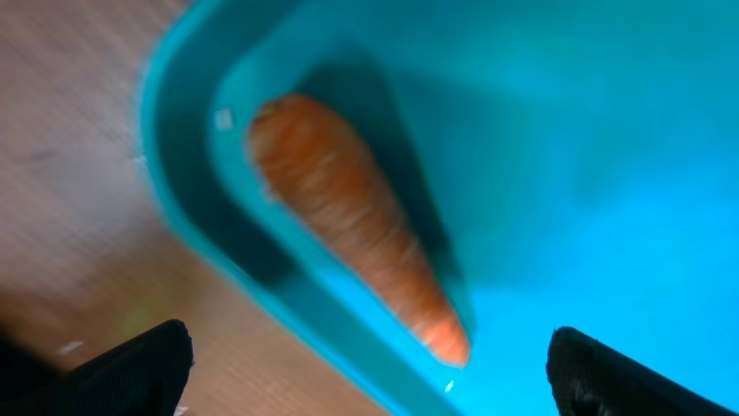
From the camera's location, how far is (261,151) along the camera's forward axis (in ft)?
0.293

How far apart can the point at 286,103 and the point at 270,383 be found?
0.487 ft

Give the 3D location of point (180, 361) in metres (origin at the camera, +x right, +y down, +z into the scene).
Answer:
(-0.046, 0.037, 0.091)

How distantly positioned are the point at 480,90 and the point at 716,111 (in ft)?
0.226

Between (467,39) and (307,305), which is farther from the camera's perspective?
(307,305)

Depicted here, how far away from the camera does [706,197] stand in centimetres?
12.2

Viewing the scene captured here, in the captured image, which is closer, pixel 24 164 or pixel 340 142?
pixel 340 142

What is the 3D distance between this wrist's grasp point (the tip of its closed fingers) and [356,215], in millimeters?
32

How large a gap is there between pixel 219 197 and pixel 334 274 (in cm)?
5.0

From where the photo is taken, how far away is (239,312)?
159 millimetres

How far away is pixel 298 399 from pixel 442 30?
0.587 ft

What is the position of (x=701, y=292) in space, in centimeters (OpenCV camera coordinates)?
(12.7, 3.2, 14.3)

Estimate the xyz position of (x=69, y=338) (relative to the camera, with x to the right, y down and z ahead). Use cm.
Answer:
(-13.8, 5.9, 17.1)

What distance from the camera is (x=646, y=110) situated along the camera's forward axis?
0.108 m

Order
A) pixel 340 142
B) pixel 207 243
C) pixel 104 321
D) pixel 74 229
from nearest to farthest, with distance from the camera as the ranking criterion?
pixel 340 142, pixel 207 243, pixel 74 229, pixel 104 321

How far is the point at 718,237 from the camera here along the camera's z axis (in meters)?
0.130

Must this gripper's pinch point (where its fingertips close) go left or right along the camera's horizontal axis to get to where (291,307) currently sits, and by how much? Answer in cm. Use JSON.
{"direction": "left", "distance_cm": 2.8}

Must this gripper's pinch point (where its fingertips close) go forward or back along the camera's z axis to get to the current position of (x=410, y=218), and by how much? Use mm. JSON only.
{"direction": "forward", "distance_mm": 34}

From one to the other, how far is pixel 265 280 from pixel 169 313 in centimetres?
6.2

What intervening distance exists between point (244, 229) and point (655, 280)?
152 millimetres

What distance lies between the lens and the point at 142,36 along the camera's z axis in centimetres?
10.4

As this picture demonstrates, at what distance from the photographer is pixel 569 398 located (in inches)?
3.38

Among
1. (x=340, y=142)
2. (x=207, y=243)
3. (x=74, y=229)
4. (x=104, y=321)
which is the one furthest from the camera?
(x=104, y=321)

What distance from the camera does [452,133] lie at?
11.3cm

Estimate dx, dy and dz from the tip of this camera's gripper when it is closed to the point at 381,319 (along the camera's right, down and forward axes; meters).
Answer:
(0.005, 0.012, 0.059)

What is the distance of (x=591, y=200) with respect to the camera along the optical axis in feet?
0.406
